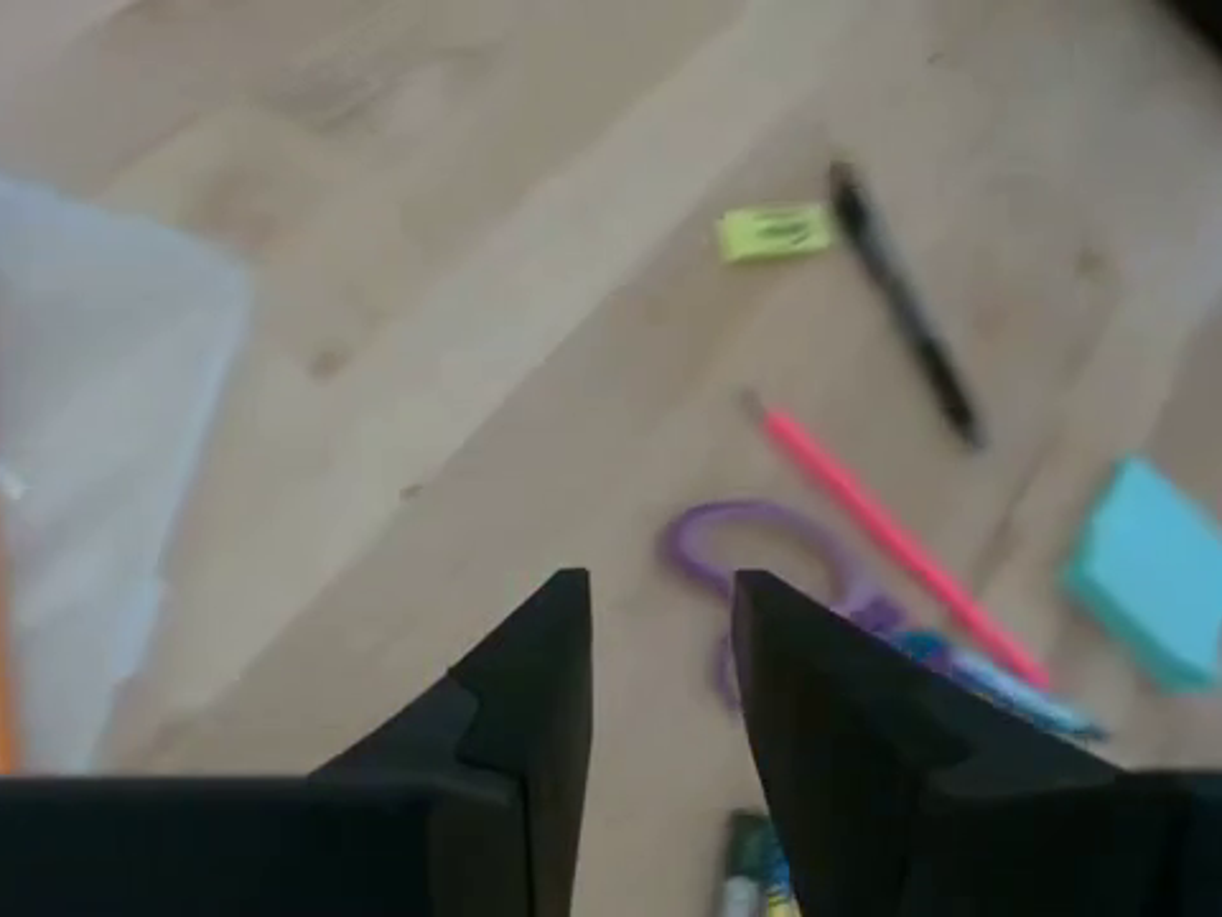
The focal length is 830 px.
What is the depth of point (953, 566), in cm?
33.7
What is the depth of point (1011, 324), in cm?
38.4
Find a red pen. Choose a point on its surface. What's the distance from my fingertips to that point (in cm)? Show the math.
Where the fingertips would meet: at (668, 611), depth ≈ 11.0 cm
Red pen: at (879, 538), depth ≈ 32.7 cm
Ahead = object depth − fingertip depth = 32.7 − 11.0 = 21.7 cm
Right of the fingertips ≈ 10.4 cm
Down from the fingertips ≈ 1.0 cm
Total distance = √(ahead² + right² + down²) = √(21.7² + 10.4² + 1.0²) = 24.1 cm
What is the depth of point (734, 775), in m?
0.28
